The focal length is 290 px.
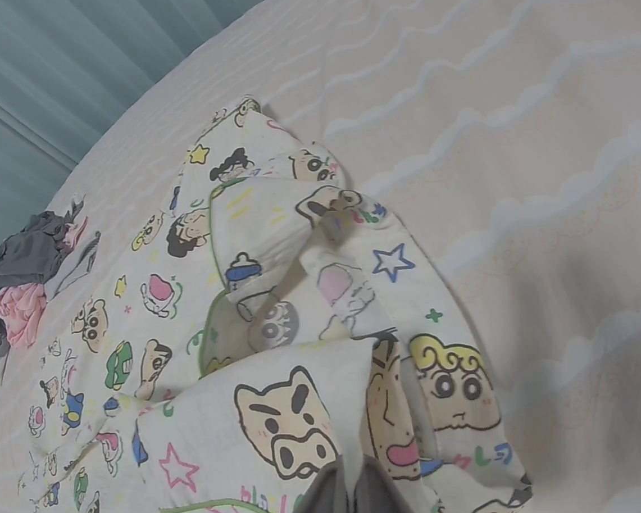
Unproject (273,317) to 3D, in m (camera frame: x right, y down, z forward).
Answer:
(-0.030, 0.037, 0.177)

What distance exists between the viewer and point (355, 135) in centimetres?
23.5

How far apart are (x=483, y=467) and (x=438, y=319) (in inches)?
2.64

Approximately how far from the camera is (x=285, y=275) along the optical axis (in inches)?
7.33

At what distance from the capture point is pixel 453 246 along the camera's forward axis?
0.498 feet

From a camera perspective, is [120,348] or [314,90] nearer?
[120,348]

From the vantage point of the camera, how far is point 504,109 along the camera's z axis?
0.17 m

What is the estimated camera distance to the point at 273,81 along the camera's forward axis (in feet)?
1.23

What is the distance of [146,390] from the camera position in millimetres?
197

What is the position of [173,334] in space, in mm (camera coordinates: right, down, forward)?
(-121, 60, 219)

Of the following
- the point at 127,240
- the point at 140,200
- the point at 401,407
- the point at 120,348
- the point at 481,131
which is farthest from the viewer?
the point at 140,200

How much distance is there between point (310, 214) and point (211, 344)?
86mm

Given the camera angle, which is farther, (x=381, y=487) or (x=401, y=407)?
(x=401, y=407)

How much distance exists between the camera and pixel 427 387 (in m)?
0.10

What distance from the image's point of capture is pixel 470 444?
0.09 meters

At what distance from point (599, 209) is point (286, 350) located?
0.18m

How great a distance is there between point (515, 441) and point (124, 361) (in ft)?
0.99

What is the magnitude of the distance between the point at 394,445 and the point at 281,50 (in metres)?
0.55

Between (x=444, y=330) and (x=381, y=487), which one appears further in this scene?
(x=444, y=330)

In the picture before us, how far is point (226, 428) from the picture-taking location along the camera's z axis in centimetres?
10.4

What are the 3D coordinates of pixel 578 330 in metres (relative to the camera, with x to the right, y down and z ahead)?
(0.119, 0.029, 0.101)

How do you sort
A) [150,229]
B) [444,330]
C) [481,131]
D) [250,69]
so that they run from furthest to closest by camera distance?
[250,69]
[150,229]
[481,131]
[444,330]

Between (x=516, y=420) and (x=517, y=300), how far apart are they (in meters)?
0.06
